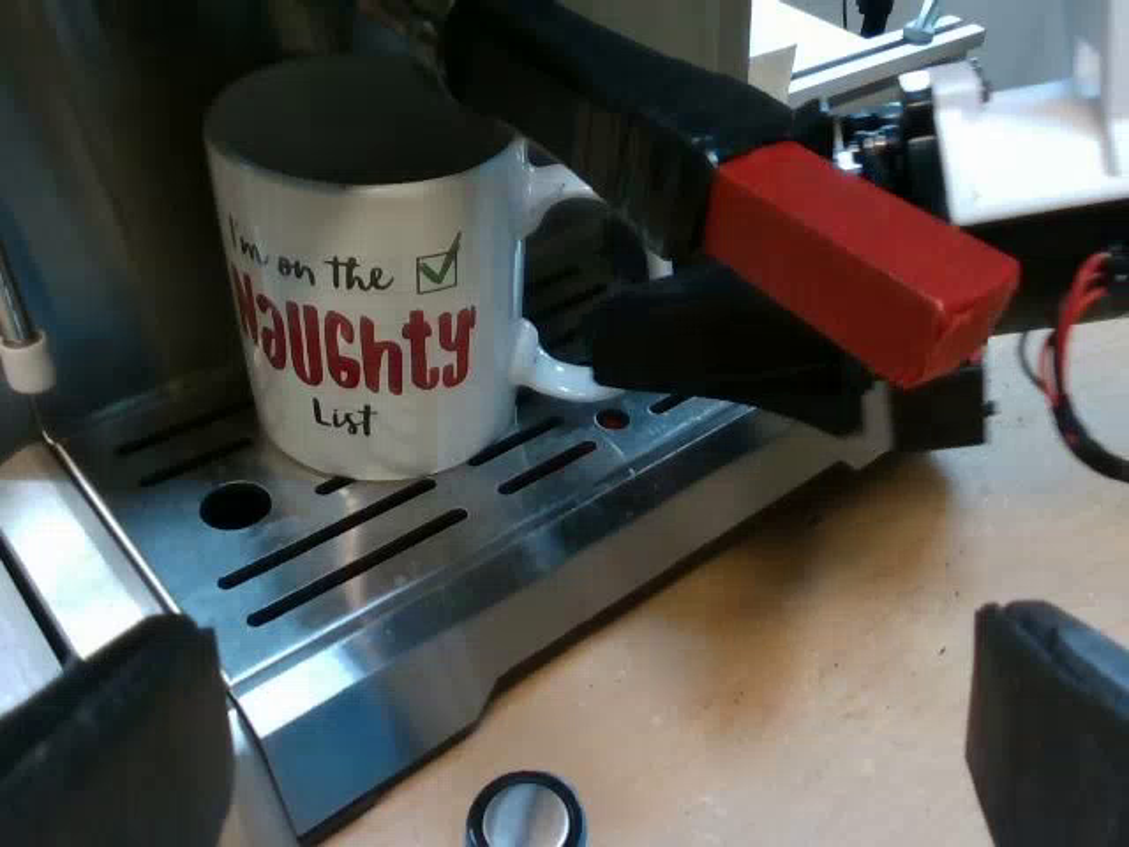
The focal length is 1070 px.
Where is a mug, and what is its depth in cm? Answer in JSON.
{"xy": [362, 283], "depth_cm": 26.4}
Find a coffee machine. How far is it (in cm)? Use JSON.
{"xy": [89, 265], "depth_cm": 29.3}
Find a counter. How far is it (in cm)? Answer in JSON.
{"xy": [794, 652], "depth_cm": 34.5}
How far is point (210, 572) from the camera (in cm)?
28.1
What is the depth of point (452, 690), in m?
0.289
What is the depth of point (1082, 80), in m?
0.237
